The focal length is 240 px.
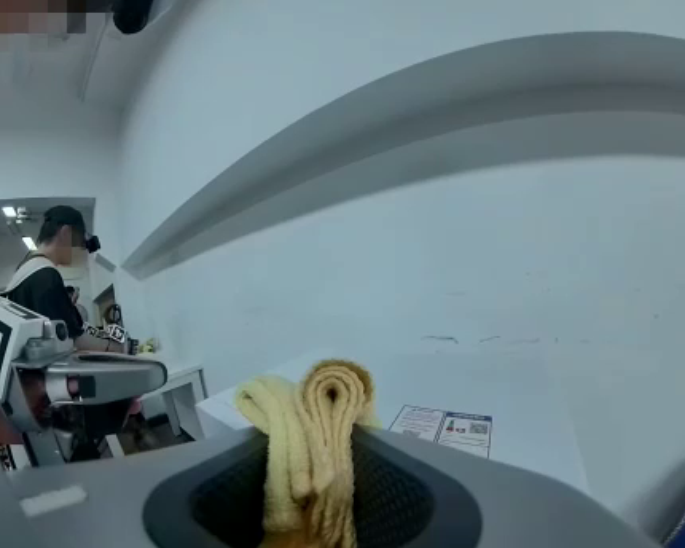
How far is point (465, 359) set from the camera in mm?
470

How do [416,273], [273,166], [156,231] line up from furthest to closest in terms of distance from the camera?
[156,231], [273,166], [416,273]

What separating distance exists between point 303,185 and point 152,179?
41.41 inches

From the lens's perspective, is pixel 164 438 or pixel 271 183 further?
pixel 164 438

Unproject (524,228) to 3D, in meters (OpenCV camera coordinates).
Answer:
(0.354, -0.098, 0.419)

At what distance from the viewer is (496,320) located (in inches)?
17.45

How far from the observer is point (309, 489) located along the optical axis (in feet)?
0.22

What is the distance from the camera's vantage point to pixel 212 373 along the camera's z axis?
1039mm

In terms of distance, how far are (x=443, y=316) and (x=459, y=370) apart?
12.5 cm

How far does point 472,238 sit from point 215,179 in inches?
31.17

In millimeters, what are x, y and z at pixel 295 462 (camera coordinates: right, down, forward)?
(-16, 69, 71)

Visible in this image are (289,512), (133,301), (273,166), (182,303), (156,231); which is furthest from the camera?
(133,301)

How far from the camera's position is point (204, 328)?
105.6cm

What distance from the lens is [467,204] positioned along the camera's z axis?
0.48 m

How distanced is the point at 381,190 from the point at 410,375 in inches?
17.58

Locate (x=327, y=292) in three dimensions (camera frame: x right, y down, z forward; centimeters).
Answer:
(-4.1, 5.0, 66.1)

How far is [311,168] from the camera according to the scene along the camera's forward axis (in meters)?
0.69

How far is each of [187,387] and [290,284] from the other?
1.15 metres

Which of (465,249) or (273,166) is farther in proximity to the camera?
(273,166)

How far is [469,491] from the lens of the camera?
0.149 feet

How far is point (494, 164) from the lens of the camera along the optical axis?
446mm

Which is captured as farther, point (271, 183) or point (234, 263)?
point (234, 263)

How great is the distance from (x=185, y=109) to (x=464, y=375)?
1454mm
